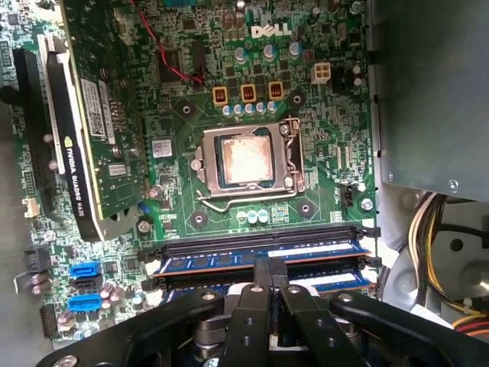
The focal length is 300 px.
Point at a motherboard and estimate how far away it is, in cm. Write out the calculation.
Location: (216, 124)
Edge pixels: (19, 174), (371, 154)
Span in pixels = √((371 - 19)² + (174 - 154)²) = 353 px
Physical span ≈ 24.5 cm
Distance from the camera = focal length × physical span / span in pixels = 300 × 24.5 / 353 = 20.8 cm
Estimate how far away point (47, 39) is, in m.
0.183
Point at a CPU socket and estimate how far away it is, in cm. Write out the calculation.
Location: (250, 160)
Edge pixels: (194, 170), (302, 156)
Span in pixels = √((302 - 194)² + (170 - 156)²) = 109 px
Physical span ≈ 7.5 cm
Distance from the camera = focal length × physical span / span in pixels = 300 × 7.5 / 109 = 20.6 cm
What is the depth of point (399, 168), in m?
0.194
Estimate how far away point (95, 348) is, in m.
0.078
